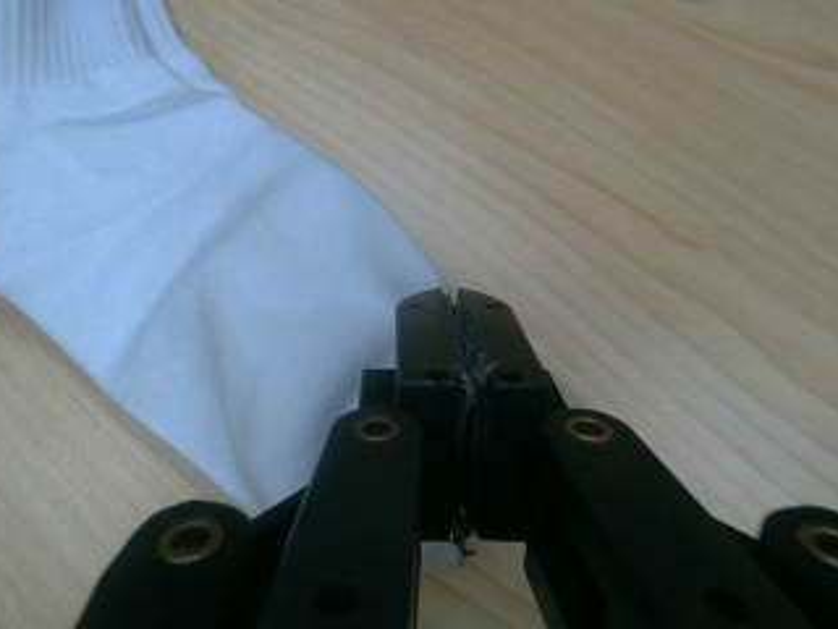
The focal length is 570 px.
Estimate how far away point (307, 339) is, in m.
0.147
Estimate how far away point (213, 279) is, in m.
0.162
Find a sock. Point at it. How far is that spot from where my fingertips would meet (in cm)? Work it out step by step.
Where the fingertips would meet: pixel (437, 347), depth ≈ 11.2 cm
Sock: pixel (195, 252), depth ≈ 16.5 cm
Ahead = object depth − fingertip depth = 16.5 − 11.2 = 5.3 cm
Right of the fingertips ≈ -6.6 cm
Down from the fingertips ≈ -2.4 cm
Distance = √(ahead² + right² + down²) = √(5.3² + (-6.6)² + (-2.4)²) = 8.8 cm
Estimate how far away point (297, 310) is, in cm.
15.3
